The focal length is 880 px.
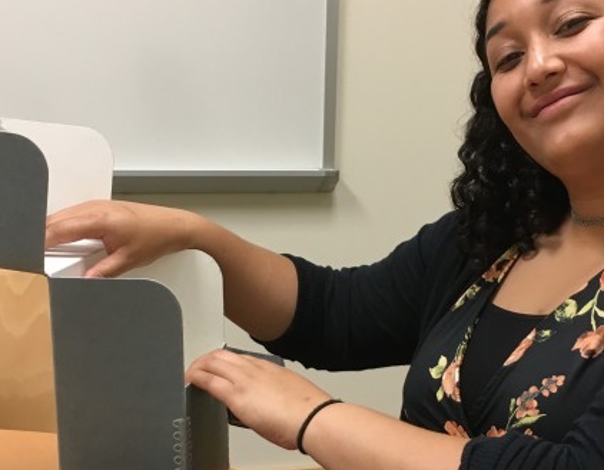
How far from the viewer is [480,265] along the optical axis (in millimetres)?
1298

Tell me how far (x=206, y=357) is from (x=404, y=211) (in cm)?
161

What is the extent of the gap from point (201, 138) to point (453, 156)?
0.76 meters

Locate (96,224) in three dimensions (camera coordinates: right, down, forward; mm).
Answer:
(-281, -15, 1214)

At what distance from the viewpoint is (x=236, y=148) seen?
2.47 m

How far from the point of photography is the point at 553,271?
1.17 meters

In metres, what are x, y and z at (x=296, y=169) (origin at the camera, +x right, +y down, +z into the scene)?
(-0.01, -0.19, 2.52)

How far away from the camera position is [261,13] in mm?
2426

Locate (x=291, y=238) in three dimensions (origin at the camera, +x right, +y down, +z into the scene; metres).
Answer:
(-0.03, 0.01, 2.55)

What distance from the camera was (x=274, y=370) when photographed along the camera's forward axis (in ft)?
3.47

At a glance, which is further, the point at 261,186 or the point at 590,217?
the point at 261,186

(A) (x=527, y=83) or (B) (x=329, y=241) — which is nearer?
(A) (x=527, y=83)

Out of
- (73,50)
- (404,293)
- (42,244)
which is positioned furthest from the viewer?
(73,50)

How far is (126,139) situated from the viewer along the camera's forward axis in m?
2.39

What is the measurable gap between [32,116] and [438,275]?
1385 mm

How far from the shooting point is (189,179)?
95.3 inches

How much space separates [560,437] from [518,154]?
524 mm

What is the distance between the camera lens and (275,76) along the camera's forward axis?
8.09ft

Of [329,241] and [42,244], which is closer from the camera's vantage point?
[42,244]

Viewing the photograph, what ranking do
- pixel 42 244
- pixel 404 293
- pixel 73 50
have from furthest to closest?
pixel 73 50 → pixel 404 293 → pixel 42 244

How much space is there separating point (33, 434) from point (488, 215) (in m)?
0.80

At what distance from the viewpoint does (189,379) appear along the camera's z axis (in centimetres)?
107

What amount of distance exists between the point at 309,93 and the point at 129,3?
1.79 ft
